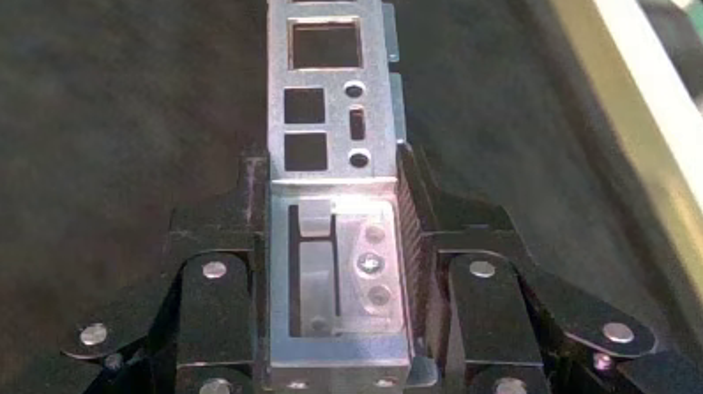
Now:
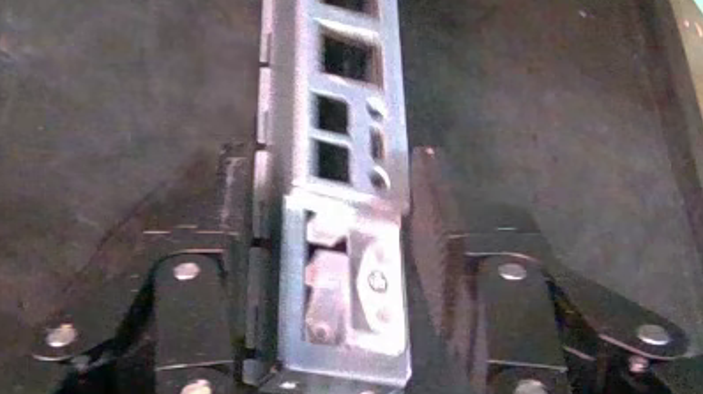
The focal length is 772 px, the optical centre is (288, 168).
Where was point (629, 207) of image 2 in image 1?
[469, 45]
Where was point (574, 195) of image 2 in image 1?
[413, 48]
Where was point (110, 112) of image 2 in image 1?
out of view
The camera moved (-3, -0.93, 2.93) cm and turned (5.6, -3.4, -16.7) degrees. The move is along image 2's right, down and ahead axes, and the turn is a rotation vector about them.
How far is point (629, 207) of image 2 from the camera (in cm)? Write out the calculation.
Same point in image 1: (469, 45)
Lens distortion: small
With the camera's turn undone = (469, 45) rotated by (-5.6, 3.4, 16.7) degrees = (533, 183)
Shift in x = 533 - 629 = -96 px
Pixels from centre = 533 - 288 = 245 px
Depth = (focal length · move right - pixels from centre · move ahead) / shift = (772 · (-3) - 245 · 2.93) / (-96) = (-2316 - 717.85) / (-96) = -3033.85 / (-96) = 31.6 cm
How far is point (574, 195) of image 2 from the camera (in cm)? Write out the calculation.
Same point in image 1: (413, 48)
Lens distortion: small
With the camera's turn undone = (413, 48) rotated by (-5.6, 3.4, 16.7) degrees = (477, 170)
Shift in x = 477 - 574 = -97 px
Pixels from centre = 477 - 288 = 189 px
Depth = (focal length · move right - pixels from centre · move ahead) / shift = (772 · (-3) - 189 · 2.93) / (-97) = (-2316 - 553.77) / (-97) = -2869.77 / (-97) = 29.6 cm
